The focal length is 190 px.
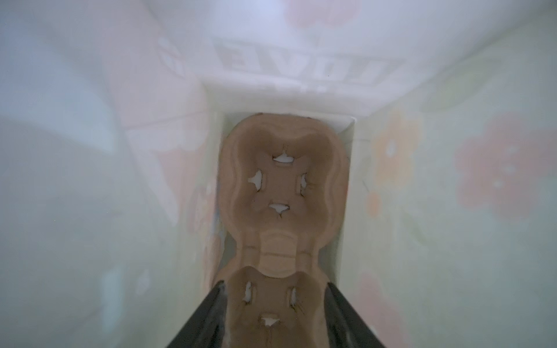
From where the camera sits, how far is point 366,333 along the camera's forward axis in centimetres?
6.4

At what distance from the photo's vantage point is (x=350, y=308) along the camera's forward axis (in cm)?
7.5

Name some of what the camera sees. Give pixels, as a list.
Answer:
- pulp carrier [282,181]

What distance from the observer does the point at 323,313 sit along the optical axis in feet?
0.51

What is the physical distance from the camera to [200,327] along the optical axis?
0.07m

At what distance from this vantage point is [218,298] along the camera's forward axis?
0.265 feet

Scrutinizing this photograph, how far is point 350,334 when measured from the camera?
64 mm

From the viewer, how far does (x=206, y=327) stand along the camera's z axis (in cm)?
6.6
